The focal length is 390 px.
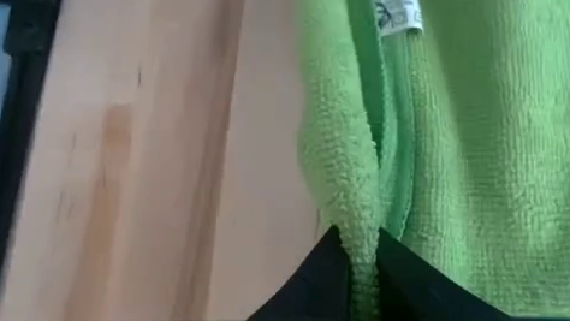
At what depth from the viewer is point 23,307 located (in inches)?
6.89

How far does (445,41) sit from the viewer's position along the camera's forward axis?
0.135 m

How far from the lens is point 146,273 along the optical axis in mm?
159

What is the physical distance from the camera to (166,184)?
0.536 ft

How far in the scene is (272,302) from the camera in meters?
0.064

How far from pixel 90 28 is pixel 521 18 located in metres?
0.183

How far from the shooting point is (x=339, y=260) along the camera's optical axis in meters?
0.081

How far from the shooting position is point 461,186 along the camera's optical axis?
0.119 metres

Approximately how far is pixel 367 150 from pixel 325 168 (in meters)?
0.014

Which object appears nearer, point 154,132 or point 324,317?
point 324,317

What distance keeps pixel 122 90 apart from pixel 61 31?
0.163ft

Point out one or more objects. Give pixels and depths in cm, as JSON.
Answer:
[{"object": "white tag", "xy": [396, 6], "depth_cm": 13.5}]

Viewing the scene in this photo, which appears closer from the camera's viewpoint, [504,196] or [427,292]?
[427,292]

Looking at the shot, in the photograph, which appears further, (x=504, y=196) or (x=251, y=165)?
(x=251, y=165)

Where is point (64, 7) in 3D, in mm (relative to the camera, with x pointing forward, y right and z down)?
(200, -106, -74)

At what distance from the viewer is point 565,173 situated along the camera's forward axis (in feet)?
0.379

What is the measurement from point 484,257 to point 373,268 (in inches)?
2.04

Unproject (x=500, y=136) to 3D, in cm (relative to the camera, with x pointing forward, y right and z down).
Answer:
(11.8, 6.8, -0.8)
